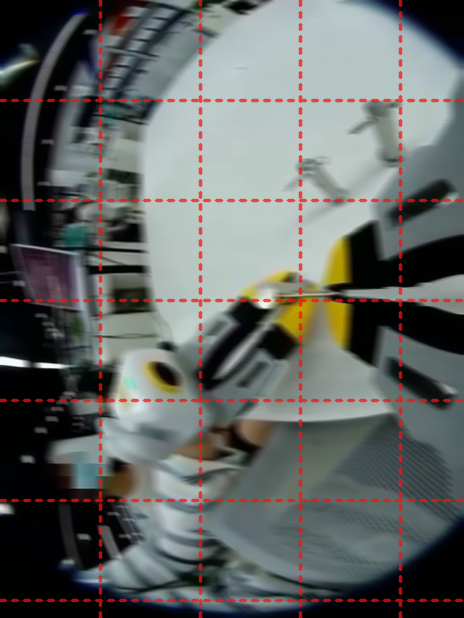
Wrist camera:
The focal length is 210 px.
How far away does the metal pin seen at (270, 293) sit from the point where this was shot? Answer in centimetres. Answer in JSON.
{"estimate_cm": 13.9}
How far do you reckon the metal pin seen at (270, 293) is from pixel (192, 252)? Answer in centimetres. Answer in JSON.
{"estimate_cm": 22.4}
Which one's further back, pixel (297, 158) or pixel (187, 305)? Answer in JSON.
{"estimate": "pixel (187, 305)"}
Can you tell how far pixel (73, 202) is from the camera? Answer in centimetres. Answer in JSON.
{"estimate_cm": 367.1}
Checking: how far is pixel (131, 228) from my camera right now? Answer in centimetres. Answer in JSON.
{"estimate_cm": 203.5}
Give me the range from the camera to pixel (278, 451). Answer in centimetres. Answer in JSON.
{"estimate_cm": 18.2}
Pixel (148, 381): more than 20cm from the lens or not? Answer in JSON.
{"estimate": false}
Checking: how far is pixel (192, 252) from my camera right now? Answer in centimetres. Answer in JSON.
{"estimate_cm": 32.7}
